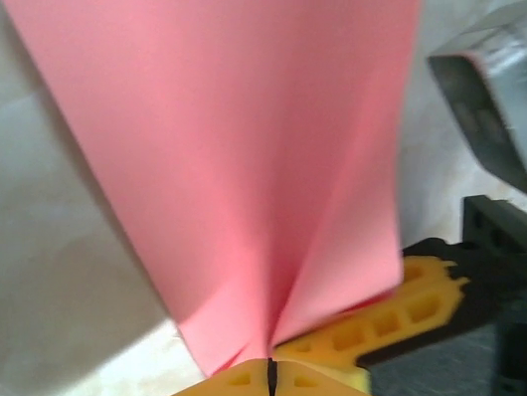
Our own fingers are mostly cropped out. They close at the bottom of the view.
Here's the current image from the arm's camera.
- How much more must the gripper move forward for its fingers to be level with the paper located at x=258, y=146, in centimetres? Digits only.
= 3.9
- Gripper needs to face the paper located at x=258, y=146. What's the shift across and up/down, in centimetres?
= left: 0.4, then up: 4.7
